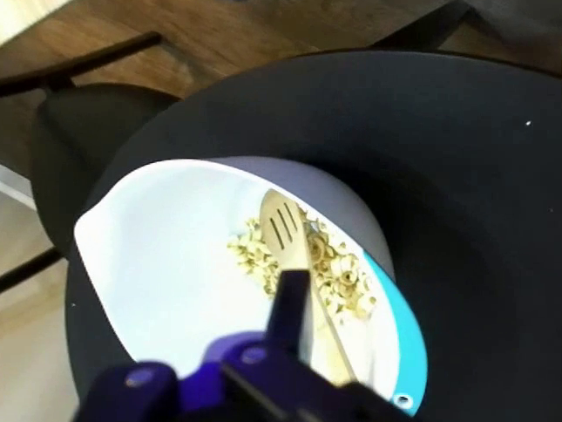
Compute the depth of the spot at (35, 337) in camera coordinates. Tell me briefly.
1.60m or so.
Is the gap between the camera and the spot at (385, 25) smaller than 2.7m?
yes
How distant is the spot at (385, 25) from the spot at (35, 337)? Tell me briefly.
About 1.08m apart.
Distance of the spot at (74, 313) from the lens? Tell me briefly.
0.94m from the camera.
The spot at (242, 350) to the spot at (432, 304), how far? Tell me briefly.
Somewhere around 0.55m.
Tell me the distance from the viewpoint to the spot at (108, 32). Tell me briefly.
Approximately 1.72m.
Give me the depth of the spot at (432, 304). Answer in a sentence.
I'd say 0.64m.
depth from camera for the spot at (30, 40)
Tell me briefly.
Estimated at 1.85m.
